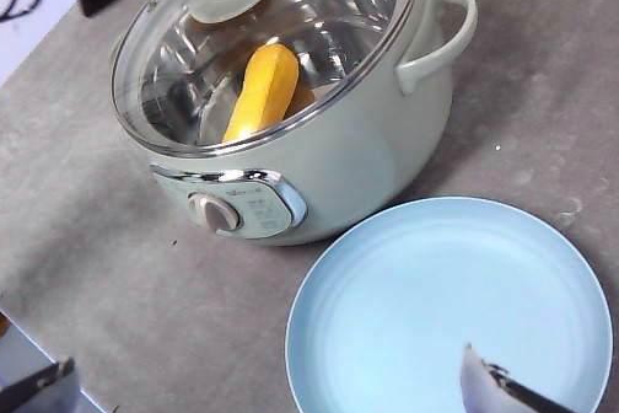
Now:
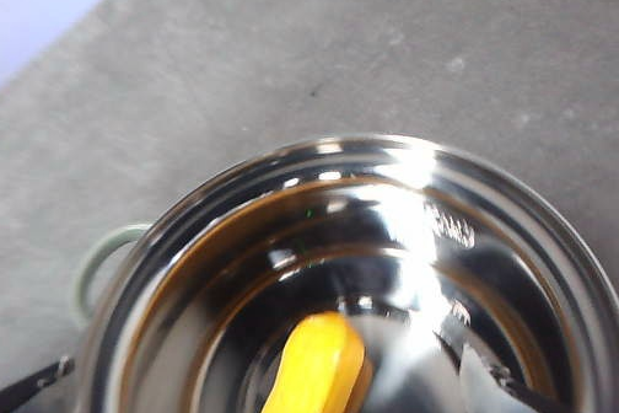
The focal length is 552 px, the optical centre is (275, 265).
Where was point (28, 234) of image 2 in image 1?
[78, 114]
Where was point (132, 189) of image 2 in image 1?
hidden
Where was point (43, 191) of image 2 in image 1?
[84, 87]
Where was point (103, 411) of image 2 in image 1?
[135, 95]
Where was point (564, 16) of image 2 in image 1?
out of view
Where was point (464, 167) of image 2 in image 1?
out of view
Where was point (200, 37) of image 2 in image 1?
out of view
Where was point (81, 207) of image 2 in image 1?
hidden
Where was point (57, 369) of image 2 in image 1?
on the gripper
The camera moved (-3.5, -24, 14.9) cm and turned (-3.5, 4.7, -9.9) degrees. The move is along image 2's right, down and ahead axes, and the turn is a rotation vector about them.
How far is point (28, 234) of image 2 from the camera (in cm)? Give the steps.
In image 1: (78, 114)
Lens distortion: small
Corrected for the turn = (78, 114) rotated by (3.5, -4.7, 9.9) degrees = (55, 34)
Disparity in y = 34 - 234 = -200 px
Pixels from centre = 34 - 265 = -231 px
Depth = (focal length * move down - pixels from centre * move ahead) / disparity = (552 * (-24) - (-231) * 14.9) / (-200) = (-13248 - (-3441.9)) / (-200) = -9806.1 / (-200) = 49.0 cm
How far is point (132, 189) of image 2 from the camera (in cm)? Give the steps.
In image 1: hidden, so can't triangulate
Depth ~ 48.9 cm
